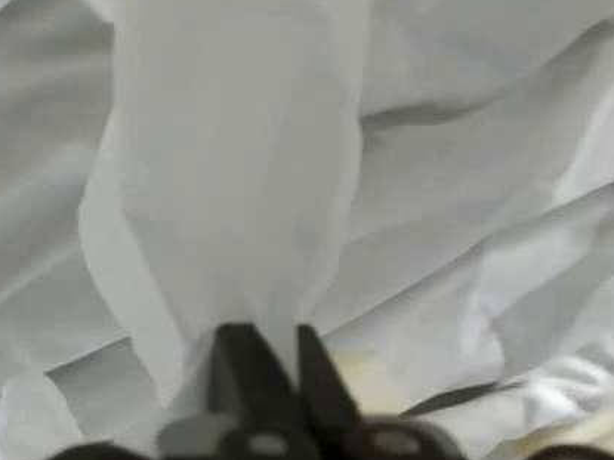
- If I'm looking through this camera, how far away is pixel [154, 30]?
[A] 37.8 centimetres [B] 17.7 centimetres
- [B] 17.7 centimetres
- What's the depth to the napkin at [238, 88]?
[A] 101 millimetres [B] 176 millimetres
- [B] 176 millimetres
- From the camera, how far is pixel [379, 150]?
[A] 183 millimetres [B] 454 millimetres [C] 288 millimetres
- [B] 454 millimetres
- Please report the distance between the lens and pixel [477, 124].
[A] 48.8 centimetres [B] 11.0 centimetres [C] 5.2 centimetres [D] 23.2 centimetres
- [A] 48.8 centimetres
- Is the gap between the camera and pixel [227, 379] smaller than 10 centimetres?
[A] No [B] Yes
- [A] No
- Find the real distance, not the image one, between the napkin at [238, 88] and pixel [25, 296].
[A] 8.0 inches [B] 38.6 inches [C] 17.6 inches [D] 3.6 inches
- [A] 8.0 inches
